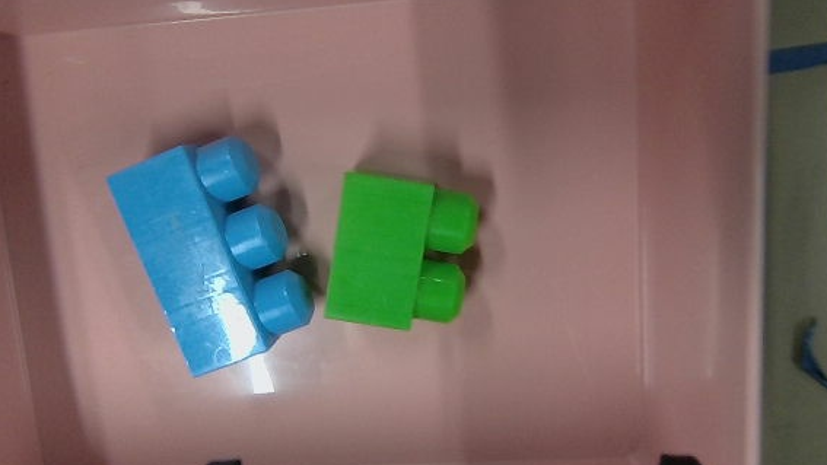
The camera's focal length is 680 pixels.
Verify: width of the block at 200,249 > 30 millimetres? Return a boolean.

True

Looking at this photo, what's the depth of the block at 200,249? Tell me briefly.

Close to 295 millimetres.

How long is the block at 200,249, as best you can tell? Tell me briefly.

I'd guess 96 millimetres.

